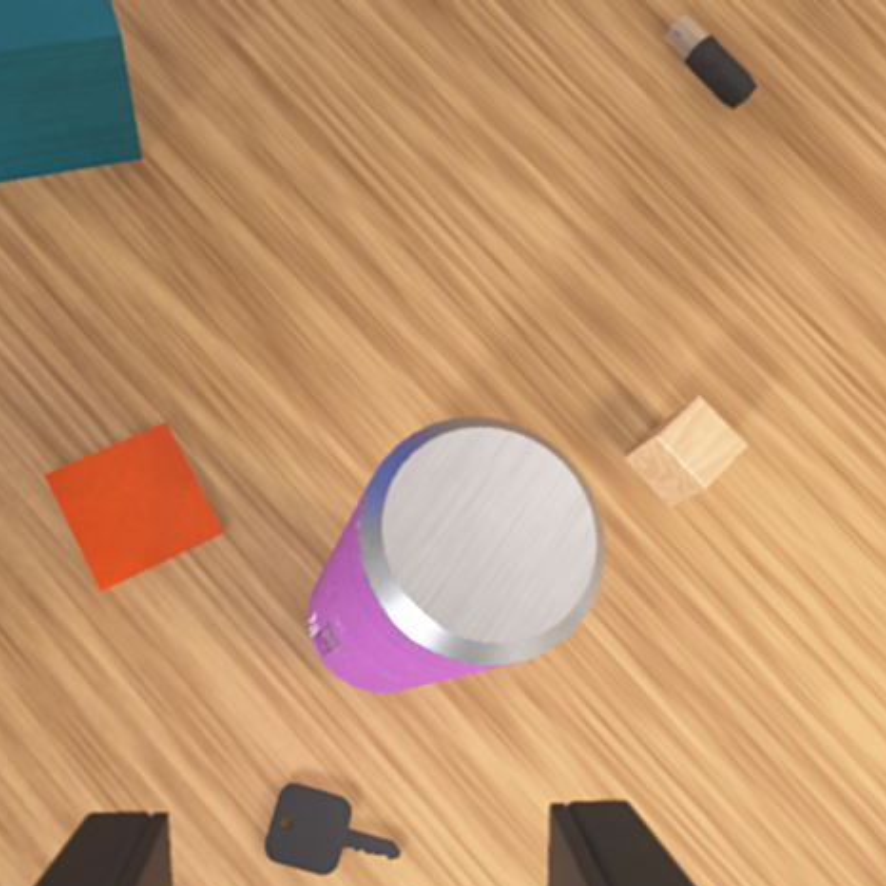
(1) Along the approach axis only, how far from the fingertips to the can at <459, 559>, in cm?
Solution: Approx. 5.8 cm
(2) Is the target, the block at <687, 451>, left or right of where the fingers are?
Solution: Right
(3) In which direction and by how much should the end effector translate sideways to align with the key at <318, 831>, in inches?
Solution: Left by 0.5 in
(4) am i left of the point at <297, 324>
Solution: No
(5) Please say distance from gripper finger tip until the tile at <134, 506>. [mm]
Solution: Approx. 201 mm
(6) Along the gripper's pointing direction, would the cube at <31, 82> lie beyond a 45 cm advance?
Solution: No
